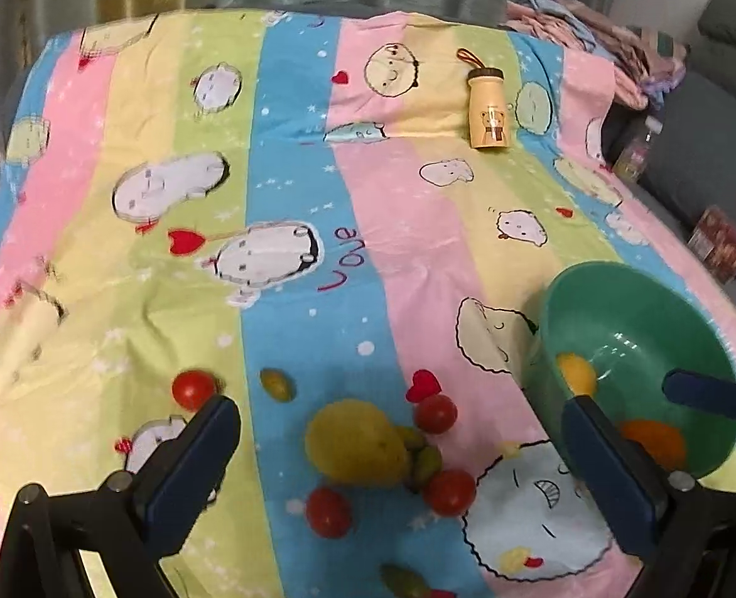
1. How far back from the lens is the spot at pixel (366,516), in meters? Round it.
roughly 0.22 m
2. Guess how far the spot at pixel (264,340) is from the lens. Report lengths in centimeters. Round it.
roughly 29 cm
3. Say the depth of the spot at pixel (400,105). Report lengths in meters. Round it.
roughly 0.56 m
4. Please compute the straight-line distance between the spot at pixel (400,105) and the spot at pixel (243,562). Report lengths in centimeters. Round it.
roughly 62 cm
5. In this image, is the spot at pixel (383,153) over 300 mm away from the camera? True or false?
true
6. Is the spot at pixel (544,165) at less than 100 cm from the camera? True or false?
true
